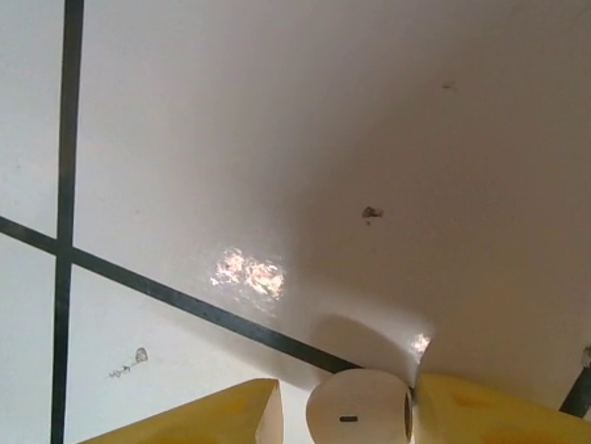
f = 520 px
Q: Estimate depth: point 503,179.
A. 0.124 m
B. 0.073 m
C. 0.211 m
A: B
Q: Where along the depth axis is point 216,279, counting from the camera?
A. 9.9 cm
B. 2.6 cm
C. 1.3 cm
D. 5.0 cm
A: A
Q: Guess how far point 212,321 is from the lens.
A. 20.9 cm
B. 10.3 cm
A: B
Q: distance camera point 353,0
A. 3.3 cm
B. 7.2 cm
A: B
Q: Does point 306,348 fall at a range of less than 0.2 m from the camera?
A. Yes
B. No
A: A
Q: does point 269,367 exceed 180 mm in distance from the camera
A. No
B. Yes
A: A
